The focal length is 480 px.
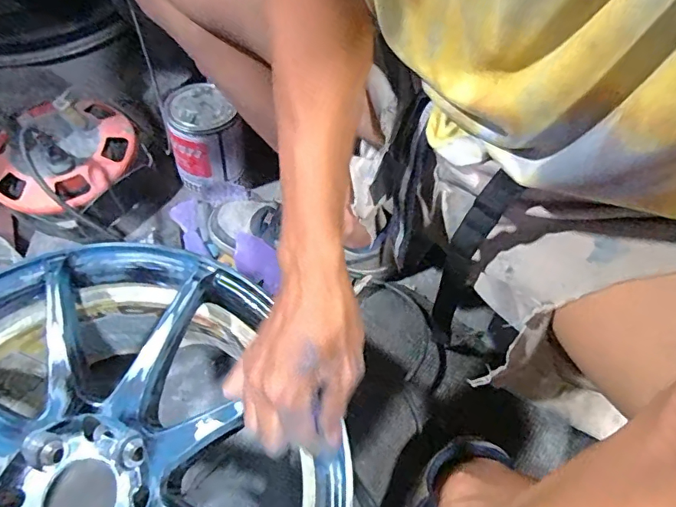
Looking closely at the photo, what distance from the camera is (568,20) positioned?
0.24 m

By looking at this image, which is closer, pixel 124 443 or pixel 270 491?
pixel 124 443

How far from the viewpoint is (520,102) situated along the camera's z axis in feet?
0.90

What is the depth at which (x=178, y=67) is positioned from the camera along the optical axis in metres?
0.75

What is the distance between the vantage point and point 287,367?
32.5cm

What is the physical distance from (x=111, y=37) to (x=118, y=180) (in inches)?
14.91

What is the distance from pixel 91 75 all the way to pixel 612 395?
0.94 m

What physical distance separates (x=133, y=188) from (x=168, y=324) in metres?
0.37

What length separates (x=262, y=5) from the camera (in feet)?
1.40

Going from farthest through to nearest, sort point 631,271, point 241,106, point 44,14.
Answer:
1. point 44,14
2. point 241,106
3. point 631,271

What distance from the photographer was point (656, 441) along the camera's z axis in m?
0.18

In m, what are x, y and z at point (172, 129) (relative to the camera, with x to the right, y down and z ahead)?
(-0.230, -0.172, 0.670)

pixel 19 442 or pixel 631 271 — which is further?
pixel 19 442

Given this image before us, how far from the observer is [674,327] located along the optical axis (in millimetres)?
275

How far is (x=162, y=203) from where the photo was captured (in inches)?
30.04

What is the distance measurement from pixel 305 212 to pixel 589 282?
0.20m

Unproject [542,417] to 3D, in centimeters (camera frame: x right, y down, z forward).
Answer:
(25.2, 20.2, 59.7)

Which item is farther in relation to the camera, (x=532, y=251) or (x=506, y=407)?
(x=506, y=407)

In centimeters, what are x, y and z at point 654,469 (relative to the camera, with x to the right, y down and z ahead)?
(11.4, 7.8, 17.5)

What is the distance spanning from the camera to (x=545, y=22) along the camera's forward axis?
9.61 inches

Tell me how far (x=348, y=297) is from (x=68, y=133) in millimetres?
561

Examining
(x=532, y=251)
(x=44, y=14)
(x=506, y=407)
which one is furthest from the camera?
(x=44, y=14)

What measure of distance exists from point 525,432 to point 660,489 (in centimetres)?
46.1
